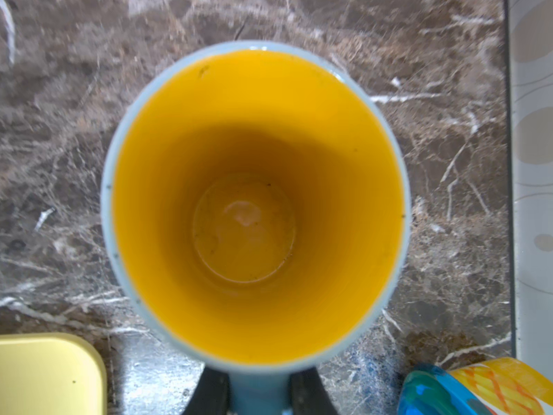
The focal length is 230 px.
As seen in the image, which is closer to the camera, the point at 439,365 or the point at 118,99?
the point at 118,99

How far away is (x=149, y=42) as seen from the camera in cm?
17.0

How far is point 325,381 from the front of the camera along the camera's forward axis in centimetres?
20.0

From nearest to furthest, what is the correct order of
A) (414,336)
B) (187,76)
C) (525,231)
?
(187,76), (414,336), (525,231)

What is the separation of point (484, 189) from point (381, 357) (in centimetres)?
17.8

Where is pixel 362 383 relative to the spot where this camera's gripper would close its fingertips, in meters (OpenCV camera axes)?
(0.081, 0.092, 0.113)

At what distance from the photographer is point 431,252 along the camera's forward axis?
224 mm

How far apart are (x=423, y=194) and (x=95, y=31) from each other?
0.975ft

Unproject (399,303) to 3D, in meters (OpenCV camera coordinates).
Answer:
(0.108, 0.080, 0.216)

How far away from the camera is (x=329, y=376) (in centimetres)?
20.0

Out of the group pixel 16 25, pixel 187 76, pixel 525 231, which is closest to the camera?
pixel 187 76

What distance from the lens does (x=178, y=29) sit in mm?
175

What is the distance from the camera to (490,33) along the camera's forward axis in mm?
242

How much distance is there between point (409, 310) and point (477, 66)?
227mm

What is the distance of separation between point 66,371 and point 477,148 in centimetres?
38.3

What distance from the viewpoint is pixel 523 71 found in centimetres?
29.9

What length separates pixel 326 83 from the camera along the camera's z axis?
68 mm

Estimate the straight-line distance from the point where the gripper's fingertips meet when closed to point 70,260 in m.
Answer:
0.155

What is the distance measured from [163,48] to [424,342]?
32.2 cm

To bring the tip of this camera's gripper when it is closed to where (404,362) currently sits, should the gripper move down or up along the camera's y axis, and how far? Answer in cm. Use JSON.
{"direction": "down", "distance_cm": 7.9}

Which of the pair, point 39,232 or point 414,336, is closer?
point 39,232

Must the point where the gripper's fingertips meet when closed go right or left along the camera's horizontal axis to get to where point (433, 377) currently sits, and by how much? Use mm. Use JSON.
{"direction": "right", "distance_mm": 123}

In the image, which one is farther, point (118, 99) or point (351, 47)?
point (351, 47)

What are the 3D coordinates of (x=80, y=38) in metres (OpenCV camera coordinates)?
(-0.145, -0.117, 0.159)

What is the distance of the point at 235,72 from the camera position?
6.9 cm

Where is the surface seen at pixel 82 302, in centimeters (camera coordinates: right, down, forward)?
(-14.1, 6.4, 15.8)

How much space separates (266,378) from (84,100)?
0.675ft
